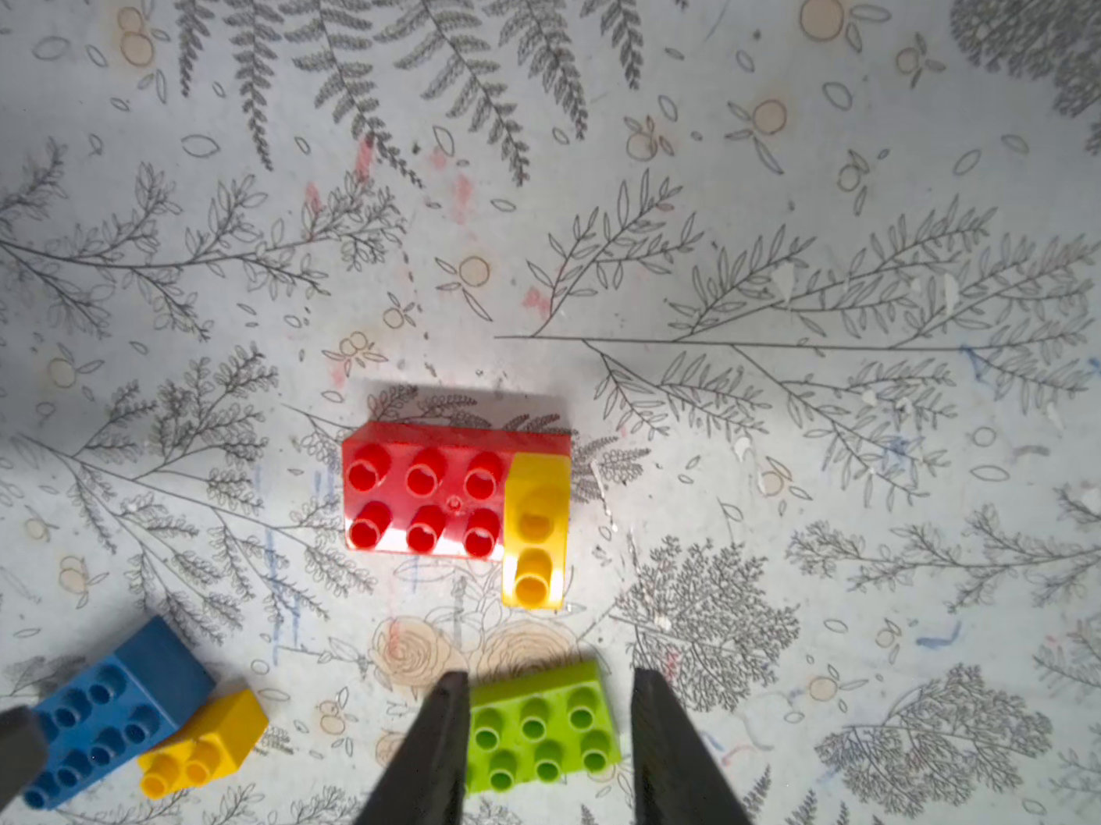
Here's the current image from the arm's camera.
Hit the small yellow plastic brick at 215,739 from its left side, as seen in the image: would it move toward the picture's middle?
Yes

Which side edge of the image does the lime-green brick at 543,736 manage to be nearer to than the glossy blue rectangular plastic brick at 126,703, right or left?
Right

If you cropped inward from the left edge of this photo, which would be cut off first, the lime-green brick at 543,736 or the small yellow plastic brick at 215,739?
The small yellow plastic brick

